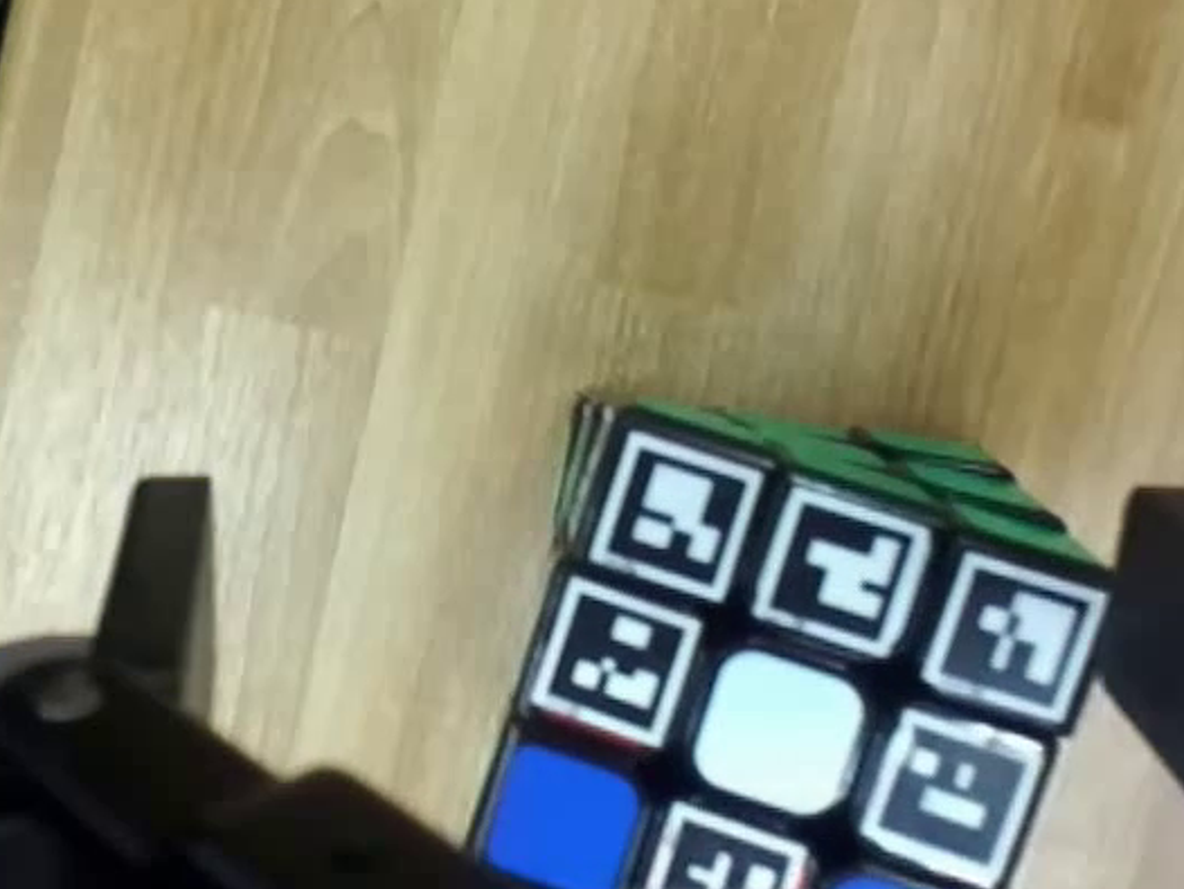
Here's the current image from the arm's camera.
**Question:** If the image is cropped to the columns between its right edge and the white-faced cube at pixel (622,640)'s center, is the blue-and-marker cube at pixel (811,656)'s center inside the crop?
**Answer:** yes

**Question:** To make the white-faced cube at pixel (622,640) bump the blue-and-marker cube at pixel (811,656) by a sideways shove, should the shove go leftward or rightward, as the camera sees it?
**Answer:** rightward

